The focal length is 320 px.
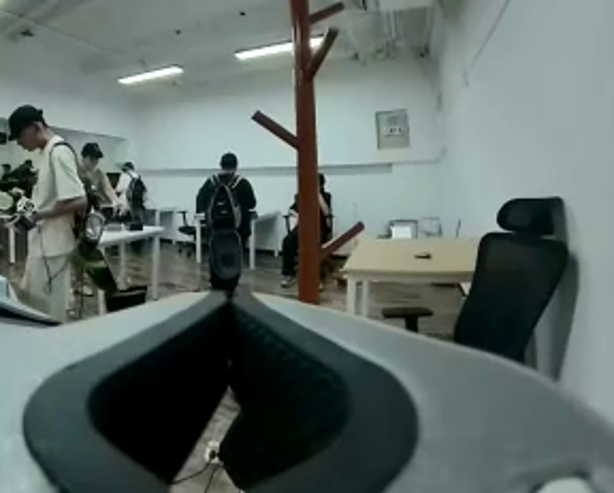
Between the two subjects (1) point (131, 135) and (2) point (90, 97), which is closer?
(2) point (90, 97)

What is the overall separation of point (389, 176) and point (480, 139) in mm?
2270

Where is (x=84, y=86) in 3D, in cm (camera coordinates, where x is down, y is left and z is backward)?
(-249.0, 372.3, -408.5)

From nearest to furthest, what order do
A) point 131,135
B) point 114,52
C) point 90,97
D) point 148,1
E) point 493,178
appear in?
point 493,178, point 148,1, point 114,52, point 90,97, point 131,135

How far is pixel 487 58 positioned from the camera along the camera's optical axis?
1949 millimetres

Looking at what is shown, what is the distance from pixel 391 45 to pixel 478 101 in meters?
2.31

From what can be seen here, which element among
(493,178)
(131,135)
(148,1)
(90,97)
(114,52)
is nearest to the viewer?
(493,178)

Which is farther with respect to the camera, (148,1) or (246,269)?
(246,269)

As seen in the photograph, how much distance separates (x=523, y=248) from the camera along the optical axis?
136.0 centimetres

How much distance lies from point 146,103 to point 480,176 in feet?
18.56

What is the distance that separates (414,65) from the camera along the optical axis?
428.0cm

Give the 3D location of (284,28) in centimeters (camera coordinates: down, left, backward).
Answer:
(-282.7, 19.4, -361.0)

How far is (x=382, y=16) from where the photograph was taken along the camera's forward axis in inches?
128.92

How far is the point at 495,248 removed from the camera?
4.982 feet

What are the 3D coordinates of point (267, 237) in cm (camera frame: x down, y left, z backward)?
(-12.7, 63.7, -539.5)

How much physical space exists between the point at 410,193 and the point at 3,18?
20.687 feet

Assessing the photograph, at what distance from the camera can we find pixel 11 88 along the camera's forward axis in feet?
9.97

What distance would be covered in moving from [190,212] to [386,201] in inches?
126.56

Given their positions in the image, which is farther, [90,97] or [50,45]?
[90,97]

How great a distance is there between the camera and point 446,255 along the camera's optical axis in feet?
7.08

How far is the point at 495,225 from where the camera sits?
2339 millimetres

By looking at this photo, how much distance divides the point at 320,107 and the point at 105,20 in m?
3.45

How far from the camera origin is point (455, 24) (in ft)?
8.25
